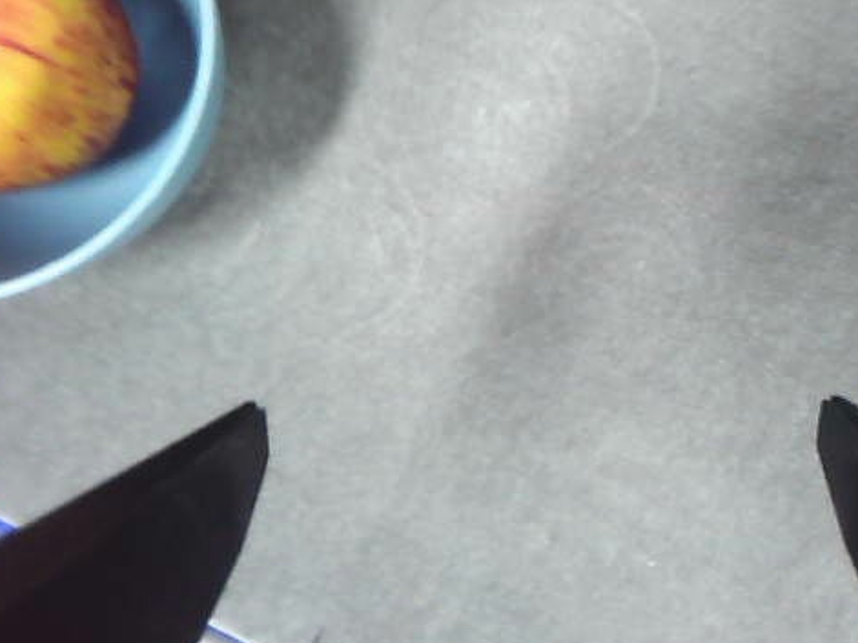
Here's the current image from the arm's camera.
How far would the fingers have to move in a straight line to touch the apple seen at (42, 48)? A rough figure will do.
Around 6 in, I'd say.
